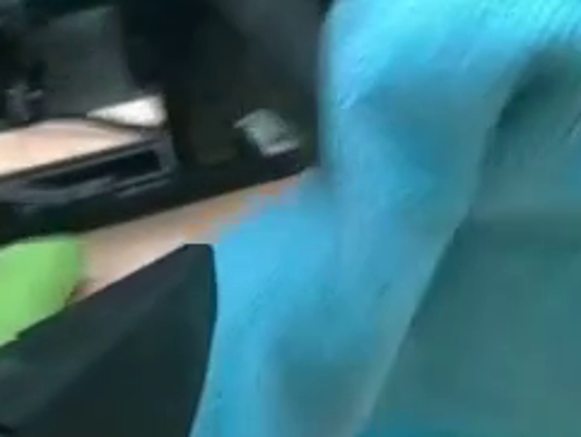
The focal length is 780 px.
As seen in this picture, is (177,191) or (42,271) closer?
(42,271)

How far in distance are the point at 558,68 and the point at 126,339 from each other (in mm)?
61

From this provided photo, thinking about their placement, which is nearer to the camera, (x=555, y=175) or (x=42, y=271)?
(x=555, y=175)

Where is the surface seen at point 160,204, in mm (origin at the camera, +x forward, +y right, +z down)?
(518, -82, -11)

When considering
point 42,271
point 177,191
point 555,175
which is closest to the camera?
point 555,175

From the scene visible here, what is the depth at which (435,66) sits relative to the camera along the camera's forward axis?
9.7 centimetres

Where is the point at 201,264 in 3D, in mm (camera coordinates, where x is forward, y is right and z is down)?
(101, -11, 5)

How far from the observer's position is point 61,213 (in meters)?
0.503

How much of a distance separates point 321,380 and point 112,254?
0.384 m

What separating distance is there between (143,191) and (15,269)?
10.4 cm

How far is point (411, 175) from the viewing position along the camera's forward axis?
0.103m

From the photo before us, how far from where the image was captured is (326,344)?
117 mm

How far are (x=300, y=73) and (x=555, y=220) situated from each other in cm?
4.9

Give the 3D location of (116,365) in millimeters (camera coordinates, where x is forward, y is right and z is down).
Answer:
(77, -16, 14)

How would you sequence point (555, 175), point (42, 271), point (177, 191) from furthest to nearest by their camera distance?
point (177, 191), point (42, 271), point (555, 175)

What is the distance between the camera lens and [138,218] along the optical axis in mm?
516

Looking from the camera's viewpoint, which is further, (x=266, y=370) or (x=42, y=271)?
(x=42, y=271)

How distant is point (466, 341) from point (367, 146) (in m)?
0.051

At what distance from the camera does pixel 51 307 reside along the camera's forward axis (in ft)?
1.410

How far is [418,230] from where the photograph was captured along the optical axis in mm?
108

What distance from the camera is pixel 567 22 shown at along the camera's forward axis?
0.093 metres

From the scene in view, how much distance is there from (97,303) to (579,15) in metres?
0.066

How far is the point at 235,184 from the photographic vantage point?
52.8 centimetres
